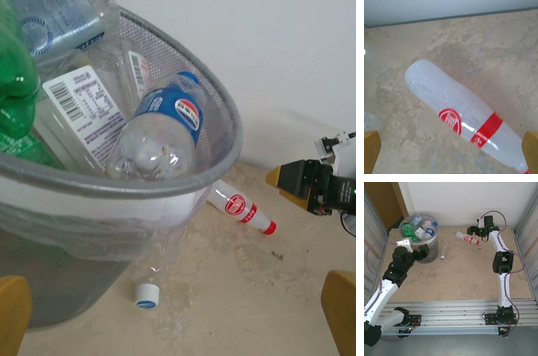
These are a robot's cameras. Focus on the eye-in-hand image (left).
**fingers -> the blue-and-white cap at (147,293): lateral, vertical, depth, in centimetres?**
left 3.2, down 22.0 and forward 19.8

